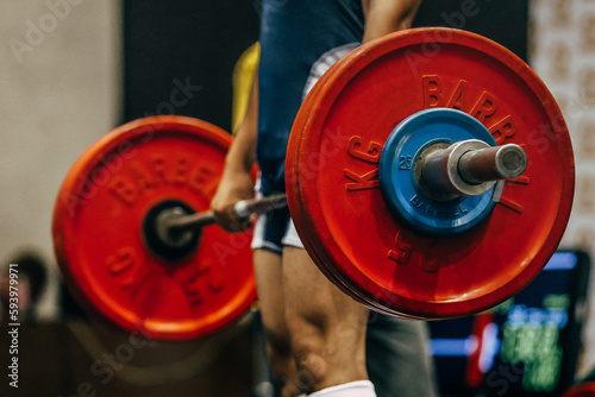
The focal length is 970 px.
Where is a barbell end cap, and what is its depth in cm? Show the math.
Location: (511, 161)
Edges: (508, 178), (513, 144)
Span in the image = √((513 - 508)² + (178 - 144)²) = 34 px
True span ≈ 5.0 cm
Distance from the camera = focal length · true span / span in the image = 970 · 5.0 / 34 = 142.6 cm
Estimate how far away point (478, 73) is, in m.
1.549
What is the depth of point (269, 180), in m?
1.854
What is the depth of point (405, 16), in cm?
163.4
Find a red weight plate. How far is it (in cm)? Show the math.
Location: (357, 195)
Edges: (405, 31), (448, 316)
Span in the image = √((448 - 405)² + (316 - 31)²) = 288 px
True span ≈ 45.3 cm
Distance from the camera = focal length · true span / span in the image = 970 · 45.3 / 288 = 152.6 cm
